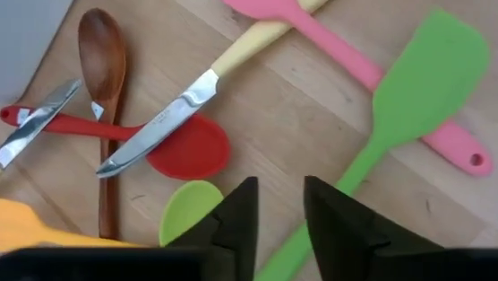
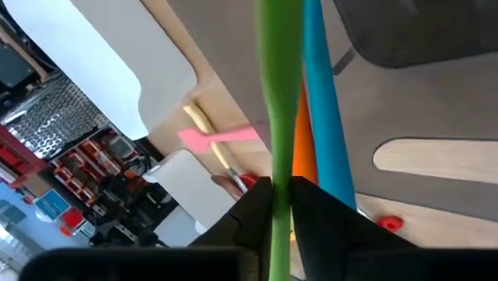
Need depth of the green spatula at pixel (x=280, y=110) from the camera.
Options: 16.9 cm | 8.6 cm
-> 8.6 cm
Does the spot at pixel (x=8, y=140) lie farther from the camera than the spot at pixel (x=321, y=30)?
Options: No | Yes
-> Yes
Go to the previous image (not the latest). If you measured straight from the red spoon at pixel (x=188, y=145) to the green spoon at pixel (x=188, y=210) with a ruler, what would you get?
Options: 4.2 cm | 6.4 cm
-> 4.2 cm
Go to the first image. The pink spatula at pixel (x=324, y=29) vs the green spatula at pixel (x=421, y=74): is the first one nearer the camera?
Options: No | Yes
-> No
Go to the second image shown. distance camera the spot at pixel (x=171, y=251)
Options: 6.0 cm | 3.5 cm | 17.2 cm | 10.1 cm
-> 3.5 cm
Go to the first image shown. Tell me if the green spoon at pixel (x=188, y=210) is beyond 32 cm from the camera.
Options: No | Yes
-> No
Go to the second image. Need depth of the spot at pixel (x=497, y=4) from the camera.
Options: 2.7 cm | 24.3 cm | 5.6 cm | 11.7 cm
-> 11.7 cm
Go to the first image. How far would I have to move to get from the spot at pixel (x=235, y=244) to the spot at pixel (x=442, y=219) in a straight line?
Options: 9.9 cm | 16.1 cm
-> 16.1 cm
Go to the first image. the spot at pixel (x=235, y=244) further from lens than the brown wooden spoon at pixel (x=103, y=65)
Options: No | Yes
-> No
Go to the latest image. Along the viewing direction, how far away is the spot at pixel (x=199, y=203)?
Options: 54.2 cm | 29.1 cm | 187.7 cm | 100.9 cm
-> 54.2 cm
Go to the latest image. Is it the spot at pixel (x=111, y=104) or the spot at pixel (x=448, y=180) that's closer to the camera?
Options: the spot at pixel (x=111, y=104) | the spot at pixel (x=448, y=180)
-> the spot at pixel (x=448, y=180)
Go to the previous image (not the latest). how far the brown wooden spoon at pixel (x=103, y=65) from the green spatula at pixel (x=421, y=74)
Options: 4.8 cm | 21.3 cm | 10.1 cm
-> 21.3 cm
